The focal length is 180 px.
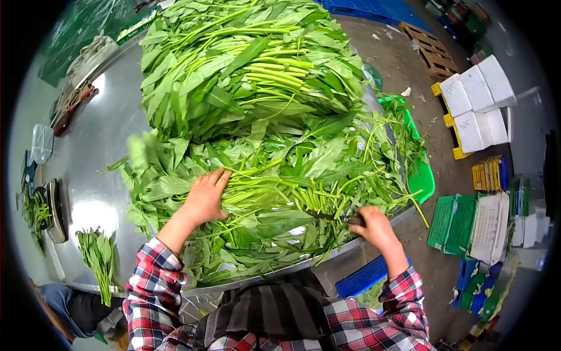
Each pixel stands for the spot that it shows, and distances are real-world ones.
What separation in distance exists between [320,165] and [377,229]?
204mm

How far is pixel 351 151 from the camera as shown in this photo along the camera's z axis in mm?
442

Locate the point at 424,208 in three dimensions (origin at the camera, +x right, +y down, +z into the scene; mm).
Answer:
(1229, 287, 1201)

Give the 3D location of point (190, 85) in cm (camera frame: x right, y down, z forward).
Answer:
(-15.6, -15.2, 24.4)

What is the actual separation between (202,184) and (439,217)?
1858 mm

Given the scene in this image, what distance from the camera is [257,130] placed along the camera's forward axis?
378mm

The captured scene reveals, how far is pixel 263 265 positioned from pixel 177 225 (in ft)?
0.766

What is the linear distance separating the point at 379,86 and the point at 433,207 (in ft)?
4.135

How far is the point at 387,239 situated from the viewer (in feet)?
1.101

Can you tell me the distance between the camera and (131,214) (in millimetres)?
393

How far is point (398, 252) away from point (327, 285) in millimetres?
1105

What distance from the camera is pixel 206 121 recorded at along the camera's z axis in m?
0.313

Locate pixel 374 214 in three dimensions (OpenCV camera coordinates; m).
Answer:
(0.216, 0.092, 0.385)

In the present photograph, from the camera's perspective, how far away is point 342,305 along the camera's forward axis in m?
0.208

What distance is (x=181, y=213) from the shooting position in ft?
0.945

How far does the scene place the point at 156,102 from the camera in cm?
28.0

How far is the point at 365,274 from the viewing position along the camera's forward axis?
105.8 cm

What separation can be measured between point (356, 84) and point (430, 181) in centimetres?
125.2

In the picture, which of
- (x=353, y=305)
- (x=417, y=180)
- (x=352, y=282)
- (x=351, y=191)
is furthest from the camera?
(x=417, y=180)

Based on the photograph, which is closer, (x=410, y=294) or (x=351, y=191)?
(x=410, y=294)

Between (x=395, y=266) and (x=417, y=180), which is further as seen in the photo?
(x=417, y=180)

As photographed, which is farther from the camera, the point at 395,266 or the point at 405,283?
the point at 395,266

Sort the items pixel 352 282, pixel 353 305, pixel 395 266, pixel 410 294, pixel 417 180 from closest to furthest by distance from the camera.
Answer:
pixel 353 305 < pixel 410 294 < pixel 395 266 < pixel 352 282 < pixel 417 180
